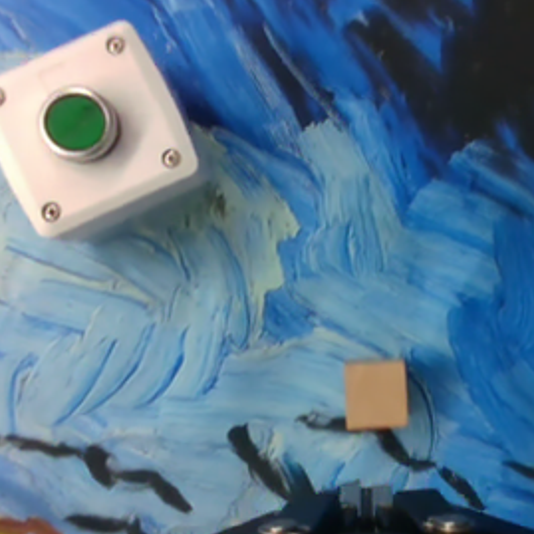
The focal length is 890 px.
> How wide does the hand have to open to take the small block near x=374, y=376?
about 2.7 cm
